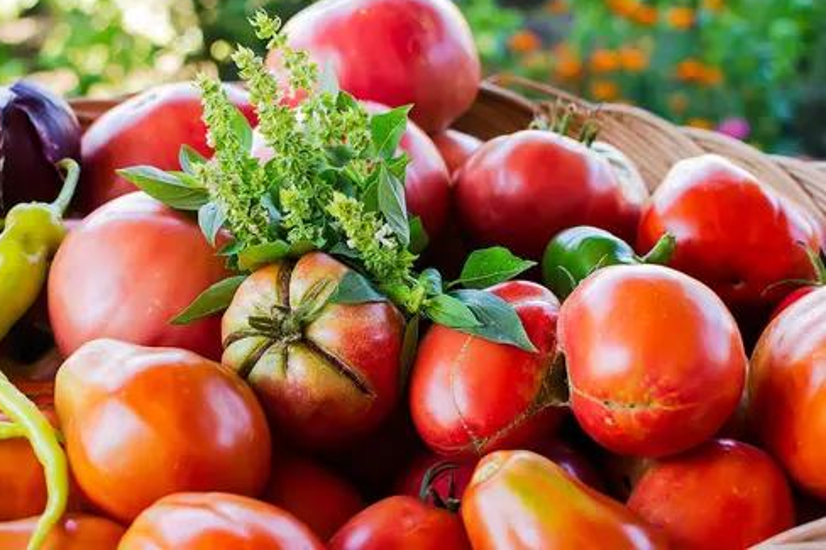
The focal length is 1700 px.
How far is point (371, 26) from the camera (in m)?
0.768
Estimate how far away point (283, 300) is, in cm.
58.9
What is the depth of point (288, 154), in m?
0.586
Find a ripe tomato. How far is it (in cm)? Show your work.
Location: (158, 427)
Opposite edges: (58, 403), (268, 451)
Size in pixels = sqrt((268 - 58)^2 + (451 - 403)^2) = 215 px
True size: about 7.3 cm
Depth = focal length * true size / size in pixels = 1700 * 7.3 / 215 = 57.7 cm
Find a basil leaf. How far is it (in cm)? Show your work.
Location: (166, 187)
Opposite edges: (119, 170), (205, 202)
Size in pixels = sqrt((205 - 119)^2 + (202 - 170)^2) = 92 px
True size: about 3.5 cm
Depth = focal length * true size / size in pixels = 1700 * 3.5 / 92 = 64.7 cm
